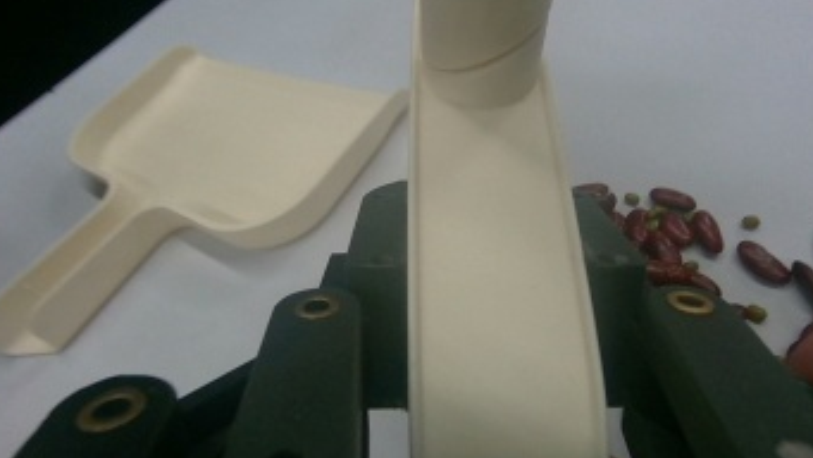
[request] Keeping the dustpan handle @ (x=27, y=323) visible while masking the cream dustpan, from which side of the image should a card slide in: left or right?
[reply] right
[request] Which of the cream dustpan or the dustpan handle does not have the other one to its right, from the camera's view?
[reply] the cream dustpan
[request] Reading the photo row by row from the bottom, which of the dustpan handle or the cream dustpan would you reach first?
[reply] the dustpan handle
